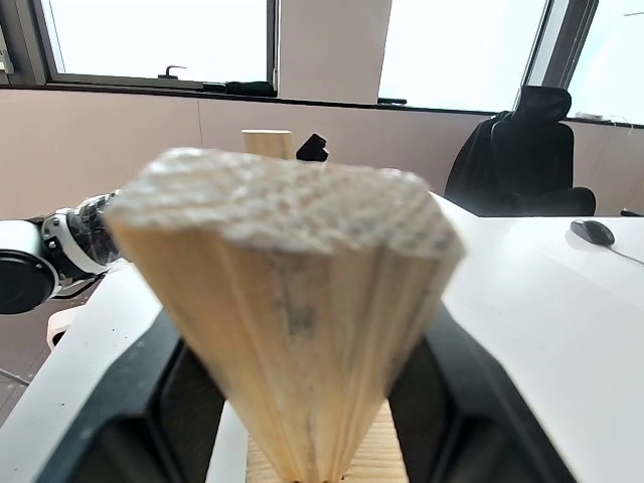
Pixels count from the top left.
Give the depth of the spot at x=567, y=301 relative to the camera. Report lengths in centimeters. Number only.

46.4

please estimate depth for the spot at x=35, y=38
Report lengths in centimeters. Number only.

117.5

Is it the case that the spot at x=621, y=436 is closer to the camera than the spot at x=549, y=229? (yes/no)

yes

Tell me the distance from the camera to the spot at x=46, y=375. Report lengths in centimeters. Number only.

29.7

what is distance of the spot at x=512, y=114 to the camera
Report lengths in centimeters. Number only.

132.1

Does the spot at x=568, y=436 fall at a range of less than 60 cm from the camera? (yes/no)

yes

